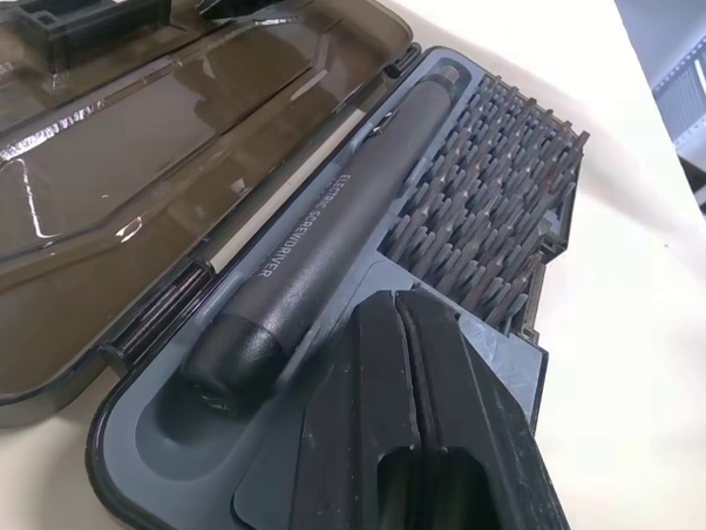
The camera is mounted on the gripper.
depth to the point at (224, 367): 8.6 centimeters
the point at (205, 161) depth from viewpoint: 13.2 centimeters
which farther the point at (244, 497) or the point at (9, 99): the point at (9, 99)
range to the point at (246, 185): 13.3 centimeters
